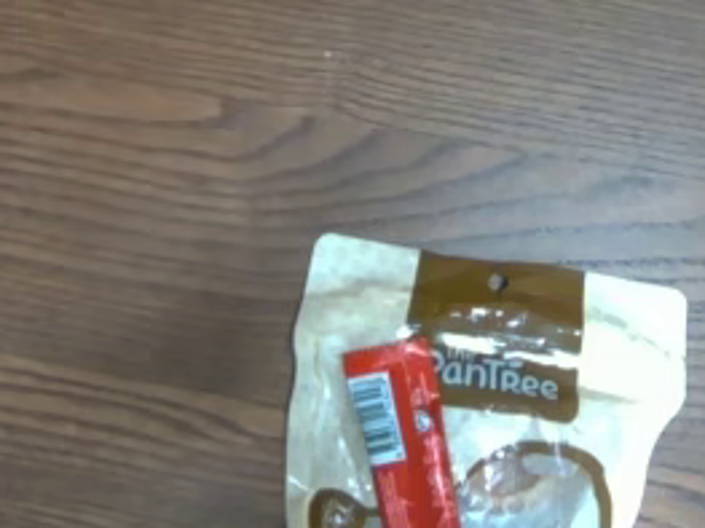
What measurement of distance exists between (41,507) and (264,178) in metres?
0.159

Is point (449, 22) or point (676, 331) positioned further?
point (449, 22)

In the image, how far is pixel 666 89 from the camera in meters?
0.366

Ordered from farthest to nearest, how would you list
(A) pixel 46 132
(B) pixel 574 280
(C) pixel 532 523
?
(A) pixel 46 132, (B) pixel 574 280, (C) pixel 532 523

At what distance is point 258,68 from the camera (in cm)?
37.7

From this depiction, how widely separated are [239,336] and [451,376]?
0.091m

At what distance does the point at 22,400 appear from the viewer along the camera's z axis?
1.210 ft

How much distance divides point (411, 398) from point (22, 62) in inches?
8.71

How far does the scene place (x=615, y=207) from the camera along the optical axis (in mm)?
363

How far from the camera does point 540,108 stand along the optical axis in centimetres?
36.9

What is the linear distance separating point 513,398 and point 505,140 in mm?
110

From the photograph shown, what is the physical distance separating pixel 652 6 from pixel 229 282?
0.722ft

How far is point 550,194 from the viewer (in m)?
0.365

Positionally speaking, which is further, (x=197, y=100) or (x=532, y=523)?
(x=197, y=100)

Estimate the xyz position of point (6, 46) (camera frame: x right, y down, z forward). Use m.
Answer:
(-0.150, -0.095, 0.383)

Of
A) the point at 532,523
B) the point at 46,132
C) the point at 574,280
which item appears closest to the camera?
the point at 532,523

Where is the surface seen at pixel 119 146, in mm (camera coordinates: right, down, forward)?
(-99, -51, 376)

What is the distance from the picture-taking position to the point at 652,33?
369mm

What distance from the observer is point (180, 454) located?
0.364m

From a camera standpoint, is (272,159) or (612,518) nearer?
(612,518)

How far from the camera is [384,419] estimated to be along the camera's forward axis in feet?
1.074

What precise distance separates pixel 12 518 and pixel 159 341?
3.52 inches

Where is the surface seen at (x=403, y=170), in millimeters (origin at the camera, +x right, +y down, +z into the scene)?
(22, -40, 369)
